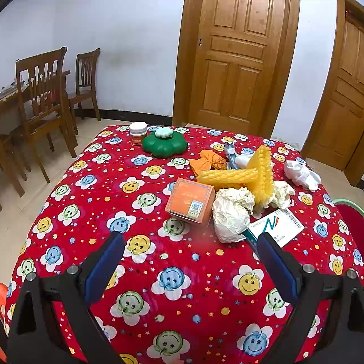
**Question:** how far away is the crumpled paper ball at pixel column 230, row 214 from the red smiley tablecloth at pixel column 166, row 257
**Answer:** roughly 9.0 centimetres

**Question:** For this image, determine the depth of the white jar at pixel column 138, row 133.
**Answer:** roughly 35.5 centimetres

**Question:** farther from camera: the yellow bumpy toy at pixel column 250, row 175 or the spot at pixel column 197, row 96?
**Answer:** the spot at pixel column 197, row 96

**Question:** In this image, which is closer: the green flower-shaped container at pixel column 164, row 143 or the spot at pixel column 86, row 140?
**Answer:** the green flower-shaped container at pixel column 164, row 143

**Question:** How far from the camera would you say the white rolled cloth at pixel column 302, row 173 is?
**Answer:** roughly 27.5 centimetres

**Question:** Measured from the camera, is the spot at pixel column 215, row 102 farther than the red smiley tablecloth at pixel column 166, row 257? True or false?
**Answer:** true

